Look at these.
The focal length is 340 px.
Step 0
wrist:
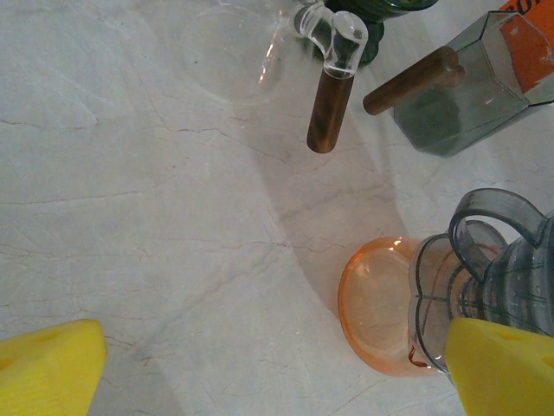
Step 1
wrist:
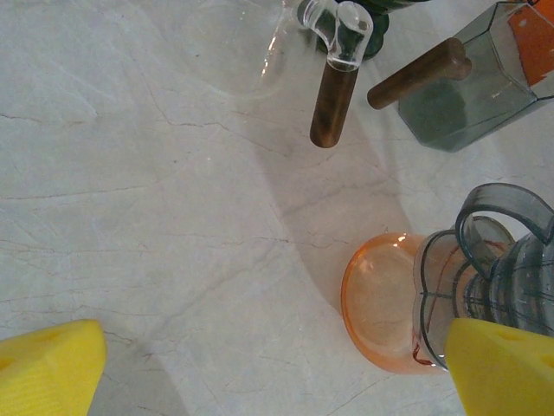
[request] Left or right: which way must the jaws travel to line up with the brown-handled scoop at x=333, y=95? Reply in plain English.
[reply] The answer is right.
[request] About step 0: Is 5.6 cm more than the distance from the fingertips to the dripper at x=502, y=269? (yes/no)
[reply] No
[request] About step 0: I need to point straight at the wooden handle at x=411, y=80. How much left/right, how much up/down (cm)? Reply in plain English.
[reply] Just 10.2 cm right and 4.9 cm up.
